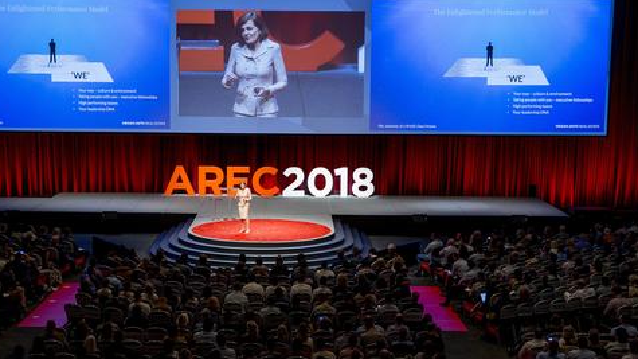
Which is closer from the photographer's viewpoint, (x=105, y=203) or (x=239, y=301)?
(x=239, y=301)

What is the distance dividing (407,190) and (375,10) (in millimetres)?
5474

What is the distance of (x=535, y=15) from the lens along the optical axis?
23051 mm

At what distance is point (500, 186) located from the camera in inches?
995

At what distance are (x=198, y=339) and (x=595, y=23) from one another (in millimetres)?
15816

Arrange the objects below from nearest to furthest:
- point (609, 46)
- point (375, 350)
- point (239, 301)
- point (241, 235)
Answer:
point (375, 350)
point (239, 301)
point (241, 235)
point (609, 46)

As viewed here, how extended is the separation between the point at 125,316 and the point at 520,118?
1383cm

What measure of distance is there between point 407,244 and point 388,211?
4.96ft

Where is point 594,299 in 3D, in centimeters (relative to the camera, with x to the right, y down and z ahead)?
(444, 193, 1419)

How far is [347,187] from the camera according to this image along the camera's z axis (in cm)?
2445

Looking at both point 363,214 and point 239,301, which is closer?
point 239,301

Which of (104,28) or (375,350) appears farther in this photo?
(104,28)

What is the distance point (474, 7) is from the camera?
2299 centimetres

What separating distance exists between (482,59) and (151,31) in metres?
8.93

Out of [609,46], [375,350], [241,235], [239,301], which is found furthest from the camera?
[609,46]

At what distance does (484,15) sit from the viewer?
23011 millimetres

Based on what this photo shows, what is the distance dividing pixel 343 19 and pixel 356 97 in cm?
212

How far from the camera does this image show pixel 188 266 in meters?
16.3

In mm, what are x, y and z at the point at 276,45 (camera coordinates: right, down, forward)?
(-1160, -3631, 23083)

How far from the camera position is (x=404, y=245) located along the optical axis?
68.4 feet

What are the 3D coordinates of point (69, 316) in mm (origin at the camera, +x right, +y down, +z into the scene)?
(-4031, 2214, 13725)

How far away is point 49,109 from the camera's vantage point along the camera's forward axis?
74.9 feet

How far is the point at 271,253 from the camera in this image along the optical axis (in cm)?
1871
